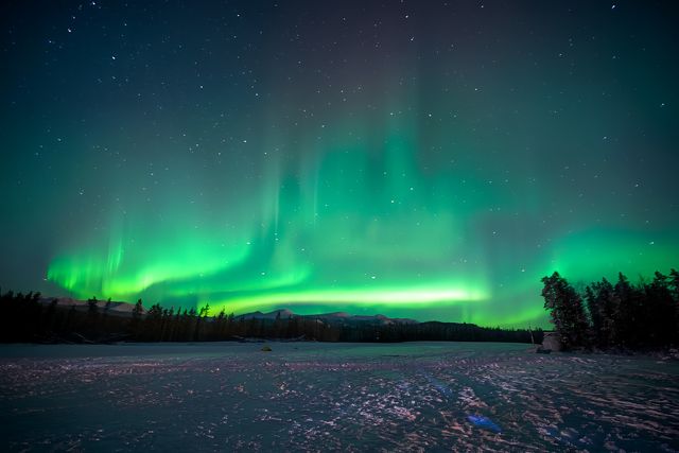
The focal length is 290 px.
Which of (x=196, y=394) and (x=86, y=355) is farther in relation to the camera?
(x=86, y=355)

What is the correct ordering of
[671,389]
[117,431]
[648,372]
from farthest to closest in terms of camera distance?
1. [648,372]
2. [671,389]
3. [117,431]

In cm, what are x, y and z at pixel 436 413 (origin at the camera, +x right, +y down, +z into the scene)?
(315, 605, 951)

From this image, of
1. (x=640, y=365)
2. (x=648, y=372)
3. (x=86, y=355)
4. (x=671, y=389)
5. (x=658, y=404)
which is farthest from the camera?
(x=86, y=355)

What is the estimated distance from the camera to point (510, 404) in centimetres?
1064

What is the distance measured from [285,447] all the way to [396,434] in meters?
2.79

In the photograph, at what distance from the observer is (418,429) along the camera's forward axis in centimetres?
783

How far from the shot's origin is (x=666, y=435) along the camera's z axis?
733 centimetres

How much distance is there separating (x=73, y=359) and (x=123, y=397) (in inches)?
1000

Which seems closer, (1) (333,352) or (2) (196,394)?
(2) (196,394)

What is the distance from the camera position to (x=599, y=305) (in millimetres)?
54531

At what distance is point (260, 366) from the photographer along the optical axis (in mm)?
24062

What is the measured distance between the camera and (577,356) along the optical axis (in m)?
38.8

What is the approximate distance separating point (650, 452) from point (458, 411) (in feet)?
15.2

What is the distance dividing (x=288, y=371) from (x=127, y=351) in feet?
119

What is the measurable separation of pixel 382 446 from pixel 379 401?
16.4ft

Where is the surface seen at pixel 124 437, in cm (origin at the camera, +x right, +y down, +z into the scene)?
(-523, 514, 714)

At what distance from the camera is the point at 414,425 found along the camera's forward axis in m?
8.13

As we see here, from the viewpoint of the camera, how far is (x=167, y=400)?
11281 mm

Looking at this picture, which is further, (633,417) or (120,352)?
(120,352)

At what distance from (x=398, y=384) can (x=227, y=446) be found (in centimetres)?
1091

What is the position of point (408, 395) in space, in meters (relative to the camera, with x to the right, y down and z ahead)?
(2.97, 7.20, 12.52)

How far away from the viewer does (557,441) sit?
273 inches
